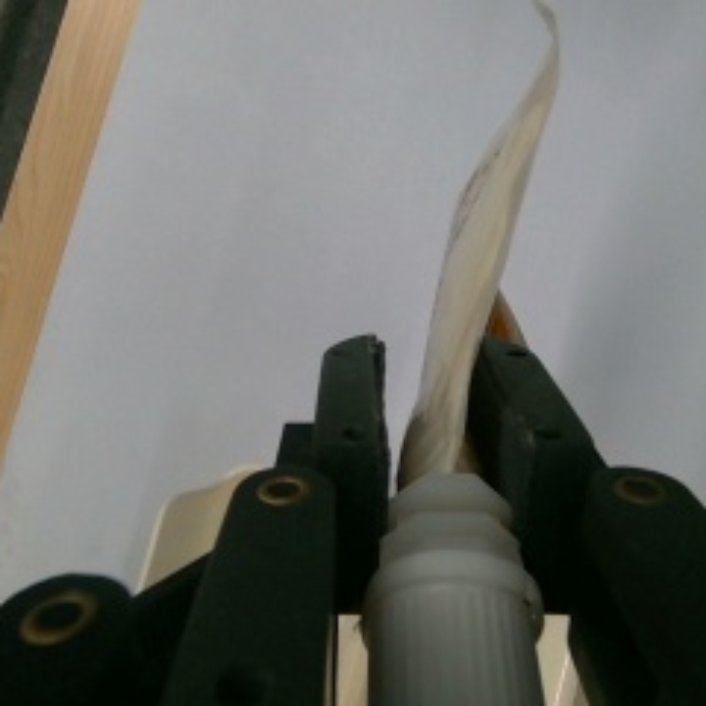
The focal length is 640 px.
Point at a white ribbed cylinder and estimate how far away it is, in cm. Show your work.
Location: (451, 607)
Endpoints: (369, 589), (536, 589)
Span in the image = 536 - 369 = 167 px
Real span ≈ 1.9 cm
Depth = focal length × real span / span in the image = 640 × 1.9 / 167 = 7.3 cm
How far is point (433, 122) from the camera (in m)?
0.365
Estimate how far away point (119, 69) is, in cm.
43.9
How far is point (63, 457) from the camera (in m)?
0.415
